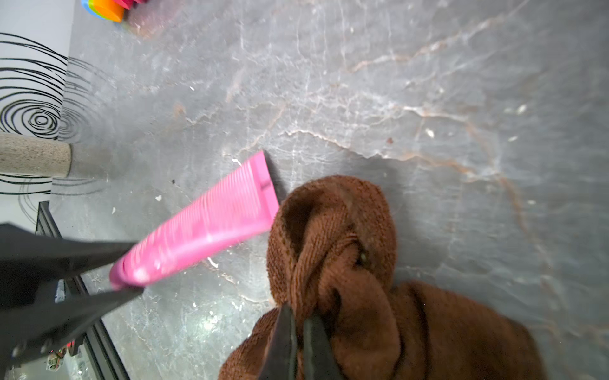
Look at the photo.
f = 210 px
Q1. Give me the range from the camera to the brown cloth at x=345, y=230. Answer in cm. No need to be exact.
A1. 9 cm

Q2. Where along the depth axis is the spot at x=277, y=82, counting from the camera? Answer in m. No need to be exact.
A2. 0.14 m

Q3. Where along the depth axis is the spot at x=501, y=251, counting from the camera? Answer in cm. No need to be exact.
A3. 8 cm

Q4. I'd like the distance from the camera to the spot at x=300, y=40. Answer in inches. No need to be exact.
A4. 5 in

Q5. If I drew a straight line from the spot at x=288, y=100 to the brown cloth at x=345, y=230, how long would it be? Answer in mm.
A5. 84 mm

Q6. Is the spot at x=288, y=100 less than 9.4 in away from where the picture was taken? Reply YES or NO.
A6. YES

